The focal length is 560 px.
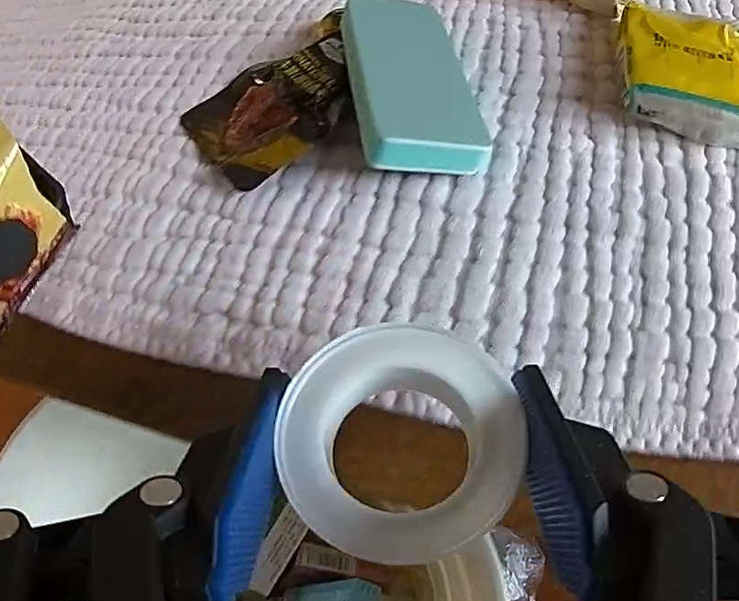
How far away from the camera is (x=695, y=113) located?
169mm

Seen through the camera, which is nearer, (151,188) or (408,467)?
(408,467)

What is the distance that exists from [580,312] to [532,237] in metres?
0.030

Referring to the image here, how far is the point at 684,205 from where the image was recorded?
0.559 feet

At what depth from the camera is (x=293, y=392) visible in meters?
0.113

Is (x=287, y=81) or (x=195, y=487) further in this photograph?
(x=287, y=81)

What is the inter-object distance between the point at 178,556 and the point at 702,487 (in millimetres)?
137

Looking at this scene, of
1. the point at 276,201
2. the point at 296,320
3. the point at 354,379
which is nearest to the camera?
the point at 354,379

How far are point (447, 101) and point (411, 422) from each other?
0.107 m

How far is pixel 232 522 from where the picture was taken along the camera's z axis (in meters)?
0.078

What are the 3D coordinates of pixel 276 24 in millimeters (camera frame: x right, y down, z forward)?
(-47, -133, 246)

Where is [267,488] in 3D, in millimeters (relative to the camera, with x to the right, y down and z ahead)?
(-19, 35, 99)

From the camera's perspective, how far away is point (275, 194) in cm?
19.6

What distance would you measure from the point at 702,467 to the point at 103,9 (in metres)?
0.381

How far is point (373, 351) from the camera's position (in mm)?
115

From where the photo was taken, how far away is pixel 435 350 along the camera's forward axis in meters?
0.113

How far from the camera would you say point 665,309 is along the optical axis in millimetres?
155

